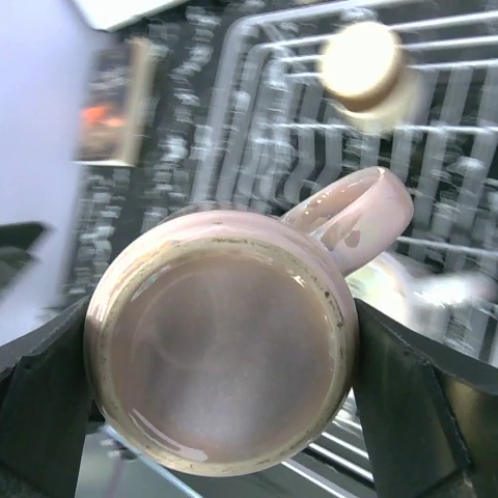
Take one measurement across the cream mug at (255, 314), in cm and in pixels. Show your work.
True span ≈ 7.5 cm
Edge pixels: (230, 210), (291, 455)
Span in the image = √((291 - 230)² + (455 - 210)²) = 252 px
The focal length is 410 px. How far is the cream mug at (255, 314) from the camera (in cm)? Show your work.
Depth = focal length × true span / span in the image = 410 × 7.5 / 252 = 12.2 cm
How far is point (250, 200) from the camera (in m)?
0.535
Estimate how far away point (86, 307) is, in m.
0.128
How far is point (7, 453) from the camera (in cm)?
7.6
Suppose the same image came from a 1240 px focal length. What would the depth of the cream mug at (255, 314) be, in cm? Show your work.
Depth = focal length × true span / span in the image = 1240 × 7.5 / 252 = 36.9 cm
